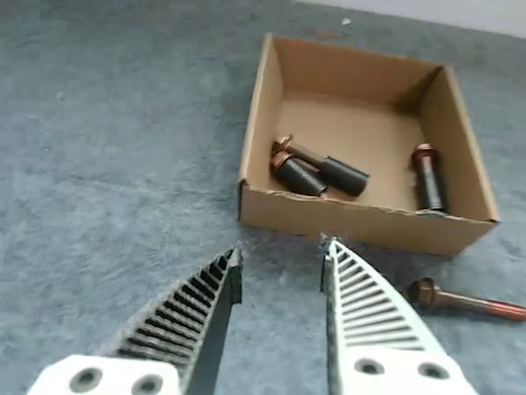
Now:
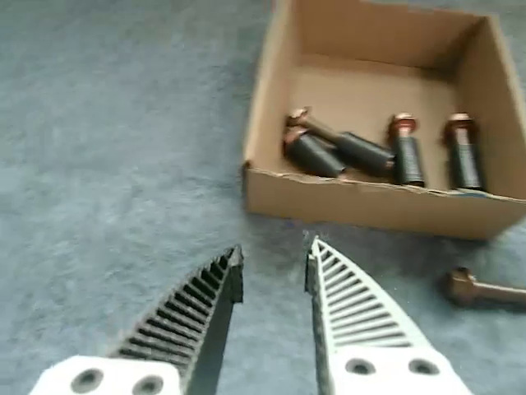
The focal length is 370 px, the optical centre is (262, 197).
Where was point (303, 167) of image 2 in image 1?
[289, 186]
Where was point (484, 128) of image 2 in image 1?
[444, 157]
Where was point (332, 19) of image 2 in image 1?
[315, 60]
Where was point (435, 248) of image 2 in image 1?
[403, 260]
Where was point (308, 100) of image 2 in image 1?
[291, 129]
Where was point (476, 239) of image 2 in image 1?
[440, 254]
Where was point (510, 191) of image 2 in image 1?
[465, 211]
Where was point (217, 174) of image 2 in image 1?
[213, 190]
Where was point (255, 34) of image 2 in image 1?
[246, 69]
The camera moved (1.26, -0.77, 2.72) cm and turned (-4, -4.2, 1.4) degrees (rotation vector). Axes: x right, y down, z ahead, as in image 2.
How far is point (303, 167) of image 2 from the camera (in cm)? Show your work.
Match in image 1: (289, 186)
Lens distortion: small
With the camera's turn undone = (289, 186) rotated by (4, 4.2, -1.4) degrees = (316, 159)
Shift in x = 316 - 303 = 13 px
Pixels from centre = 316 - 262 = 54 px
Depth = (focal length * move right - pixels from centre * move ahead) / shift = (370 * 1.26 - 54 * 2.72) / 13 = (466.2 - 146.88) / 13 = 319.32 / 13 = 24.6 cm
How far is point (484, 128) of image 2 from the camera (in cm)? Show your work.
Match in image 1: (444, 157)
Lens distortion: small
With the camera's turn undone = (444, 157) rotated by (4, 4.2, -1.4) degrees = (480, 123)
Shift in y = 123 - 128 = -5 px, too small to triangulate
Depth ~ 24.1 cm
